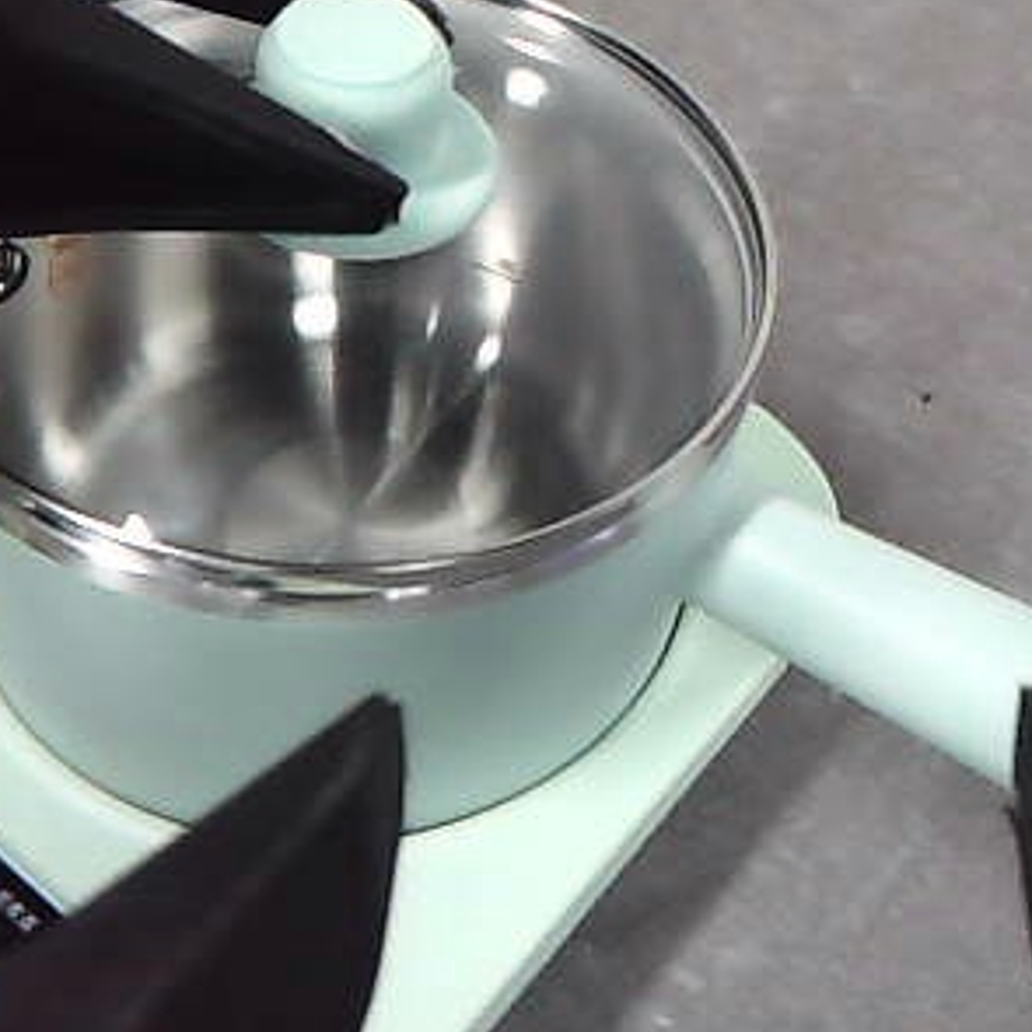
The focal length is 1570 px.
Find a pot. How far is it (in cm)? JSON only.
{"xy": [264, 484], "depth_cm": 28.5}
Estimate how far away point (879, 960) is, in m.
0.364
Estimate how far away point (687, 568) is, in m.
0.292
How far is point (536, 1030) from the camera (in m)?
0.341
